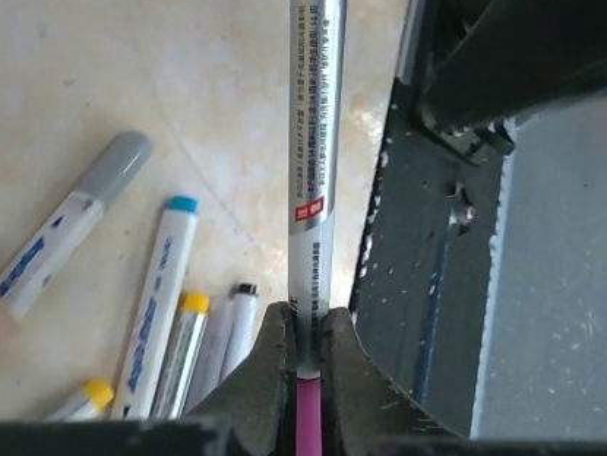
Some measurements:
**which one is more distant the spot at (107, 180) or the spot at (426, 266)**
the spot at (426, 266)

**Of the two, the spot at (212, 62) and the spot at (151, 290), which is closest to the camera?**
the spot at (151, 290)

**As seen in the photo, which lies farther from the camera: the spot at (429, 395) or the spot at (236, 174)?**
the spot at (429, 395)

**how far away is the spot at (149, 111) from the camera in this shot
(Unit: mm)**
216 mm

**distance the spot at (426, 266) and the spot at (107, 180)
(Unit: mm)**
193 mm

